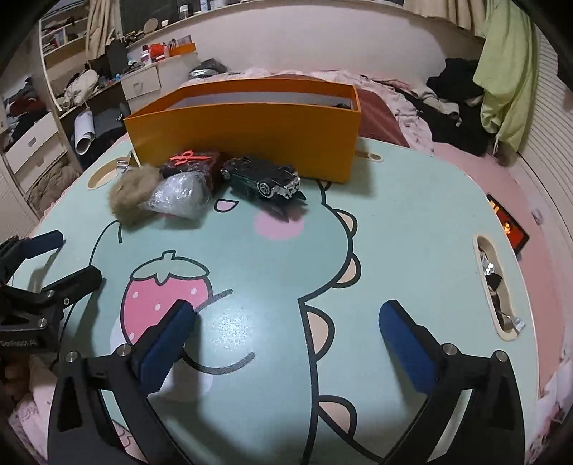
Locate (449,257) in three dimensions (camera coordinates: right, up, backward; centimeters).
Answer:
(12.3, -1.3, -13.3)

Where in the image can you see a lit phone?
[509,229]

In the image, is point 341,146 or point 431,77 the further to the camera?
point 431,77

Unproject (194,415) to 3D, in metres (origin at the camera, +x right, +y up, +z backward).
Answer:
(-0.044, -0.084, -0.074)

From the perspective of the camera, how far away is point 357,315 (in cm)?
11.1

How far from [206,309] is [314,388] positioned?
7.1 centimetres

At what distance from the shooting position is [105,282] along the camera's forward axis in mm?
119

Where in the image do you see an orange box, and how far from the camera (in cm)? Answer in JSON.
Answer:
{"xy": [251, 132], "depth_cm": 15.7}

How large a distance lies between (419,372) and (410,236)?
4.24 inches

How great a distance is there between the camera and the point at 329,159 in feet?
0.541

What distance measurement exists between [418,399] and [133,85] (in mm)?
1692

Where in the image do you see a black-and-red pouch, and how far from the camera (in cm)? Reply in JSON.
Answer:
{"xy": [193, 161], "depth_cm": 16.4}

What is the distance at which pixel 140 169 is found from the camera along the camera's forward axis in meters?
0.157

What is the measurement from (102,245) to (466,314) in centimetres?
28.2

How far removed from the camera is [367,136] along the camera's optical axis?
25.2 cm

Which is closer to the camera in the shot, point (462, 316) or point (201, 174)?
point (462, 316)

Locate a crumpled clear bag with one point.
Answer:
[179,197]

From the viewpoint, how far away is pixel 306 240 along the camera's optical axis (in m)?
0.144

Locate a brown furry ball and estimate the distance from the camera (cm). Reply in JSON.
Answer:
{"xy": [133, 193], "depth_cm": 14.0}

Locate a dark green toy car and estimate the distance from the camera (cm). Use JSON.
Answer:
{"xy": [265, 177], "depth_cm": 14.8}

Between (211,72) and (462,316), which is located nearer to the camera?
(462,316)

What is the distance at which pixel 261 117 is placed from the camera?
14.5 cm

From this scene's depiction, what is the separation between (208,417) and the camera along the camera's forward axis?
7.5 centimetres
